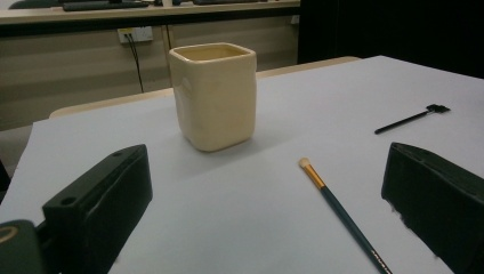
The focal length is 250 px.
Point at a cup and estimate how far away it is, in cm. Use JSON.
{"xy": [212, 67], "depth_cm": 24.5}
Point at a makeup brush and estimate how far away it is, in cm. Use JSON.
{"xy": [377, 260], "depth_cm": 17.9}
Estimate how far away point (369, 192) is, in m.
0.240
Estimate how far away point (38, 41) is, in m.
1.116
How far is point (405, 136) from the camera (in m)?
0.328
